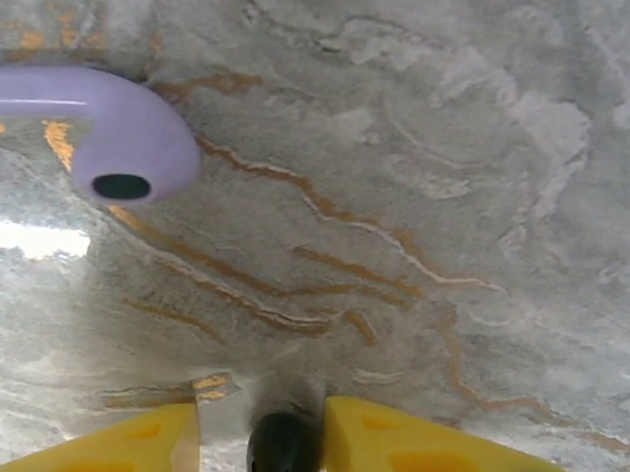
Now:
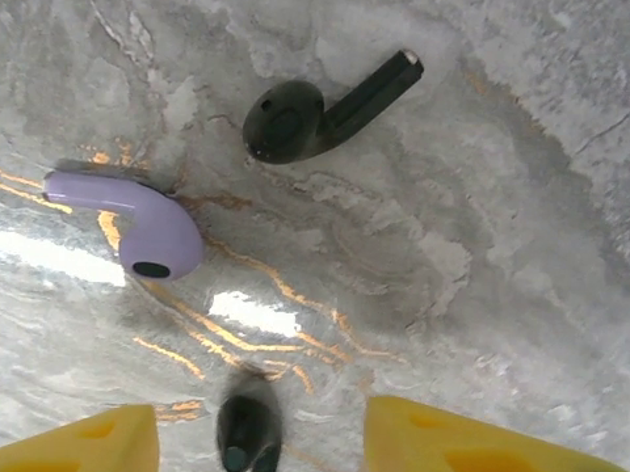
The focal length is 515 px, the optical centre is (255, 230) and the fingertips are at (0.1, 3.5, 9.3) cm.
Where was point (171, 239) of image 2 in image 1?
[147, 141]
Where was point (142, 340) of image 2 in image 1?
[135, 302]
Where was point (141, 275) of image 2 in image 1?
[110, 201]
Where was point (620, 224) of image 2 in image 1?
out of view
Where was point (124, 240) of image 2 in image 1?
[77, 151]
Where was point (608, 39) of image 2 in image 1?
out of view
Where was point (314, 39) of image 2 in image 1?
out of view
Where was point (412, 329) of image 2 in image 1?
[507, 241]
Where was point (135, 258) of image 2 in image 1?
[95, 172]
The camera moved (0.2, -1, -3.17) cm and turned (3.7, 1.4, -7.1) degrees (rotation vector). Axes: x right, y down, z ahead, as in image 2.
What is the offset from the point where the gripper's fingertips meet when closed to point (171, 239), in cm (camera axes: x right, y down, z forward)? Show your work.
In image 1: (147, 141)
Lens distortion: small
With the camera's turn undone = (147, 141) rotated by (-3.7, -1.4, 7.1) degrees = (145, 161)
Parallax in y = 161 - 239 = -78 px
Pixels from centre = 161 - 230 = -69 px
Depth = (focal length · move down - pixels from centre · move ahead) / parallax = (515 · (-1) - (-69) · (-3.17)) / (-78) = (-515 - 218.73) / (-78) = -733.73 / (-78) = 9.4 cm
Right of the camera = (x - centre x) · depth / focal length = (171 - 255) · 9.4 / 515 = -1.5 cm
Down from the camera = (y - centre y) · depth / focal length = (239 - 230) · 9.4 / 515 = 0.2 cm
From the fingertips = (right, down, depth) - fingertips = (-1.5, 0.2, 9.4) - (0.1, 3.5, 9.3) = (-1.6, -3.3, 0.1) cm
Between the fingers? no
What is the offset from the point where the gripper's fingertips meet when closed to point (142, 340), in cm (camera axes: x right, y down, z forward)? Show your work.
In image 1: (135, 302)
Lens distortion: small
With the camera's turn undone = (135, 302) rotated by (-3.7, -1.4, 7.1) degrees = (110, 320)
Parallax in x = 110 - 142 = -32 px
Pixels from centre = 110 - 255 = -145 px
Depth = (focal length · move right - pixels from centre · move ahead) / parallax = (515 · 0.2 - (-145) · (-3.17)) / (-32) = (103 - 459.65) / (-32) = -356.65 / (-32) = 11.1 cm
Right of the camera = (x - centre x) · depth / focal length = (142 - 255) · 11.1 / 515 = -2.4 cm
Down from the camera = (y - centre y) · depth / focal length = (340 - 230) · 11.1 / 515 = 2.4 cm
From the fingertips = (right, down, depth) - fingertips = (-2.4, 2.4, 11.1) - (0.1, 3.5, 9.3) = (-2.5, -1.1, 1.8) cm
Between the fingers? no
